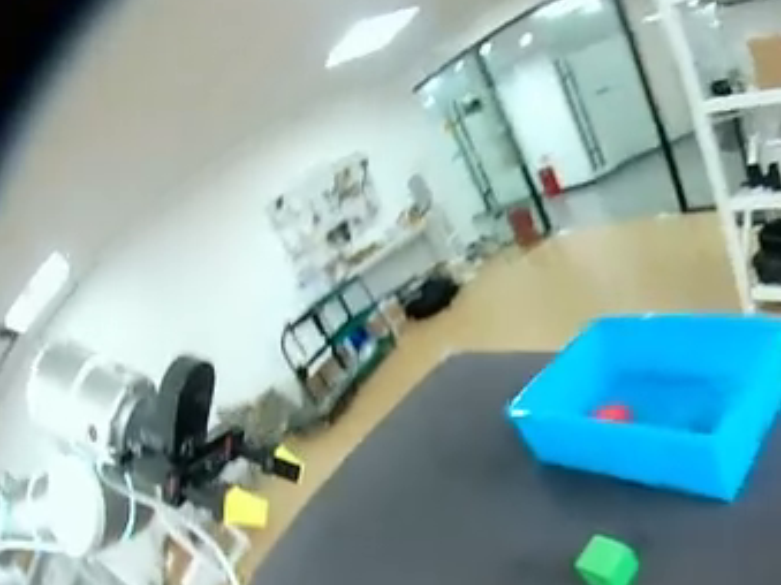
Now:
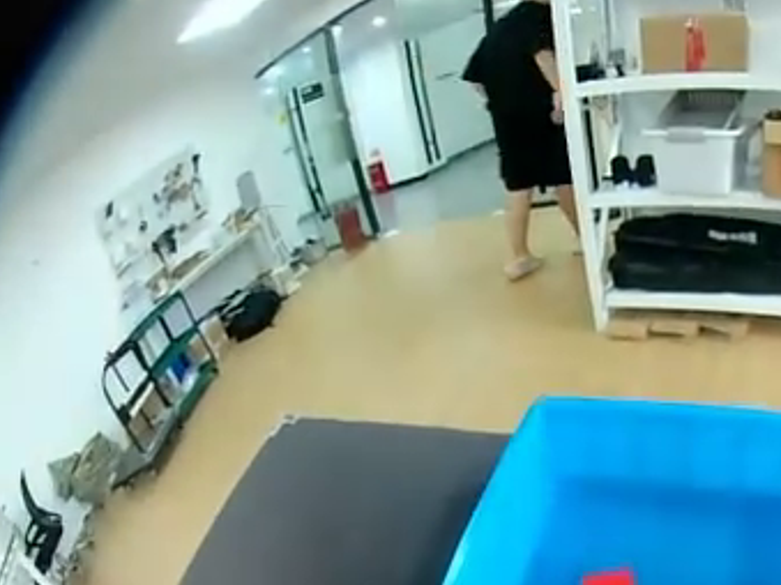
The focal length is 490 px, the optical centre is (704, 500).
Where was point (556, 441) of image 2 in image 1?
[614, 346]
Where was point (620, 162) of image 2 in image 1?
[754, 169]
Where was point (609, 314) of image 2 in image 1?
[755, 307]
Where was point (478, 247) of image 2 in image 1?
[644, 246]
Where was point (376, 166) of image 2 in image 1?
[546, 171]
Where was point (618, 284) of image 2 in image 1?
[762, 279]
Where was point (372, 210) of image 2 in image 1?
[543, 211]
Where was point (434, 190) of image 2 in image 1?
[602, 193]
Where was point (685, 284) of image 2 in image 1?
out of view
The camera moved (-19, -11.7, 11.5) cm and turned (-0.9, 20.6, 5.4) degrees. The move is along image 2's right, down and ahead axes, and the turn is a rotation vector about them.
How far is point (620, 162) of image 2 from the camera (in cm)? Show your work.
Match in image 1: (754, 169)
Lens distortion: too large to triangulate
Depth ≈ 135.4 cm
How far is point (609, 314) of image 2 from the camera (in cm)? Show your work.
Match in image 1: (755, 307)
Lens distortion: too large to triangulate
Depth ≈ 175.2 cm
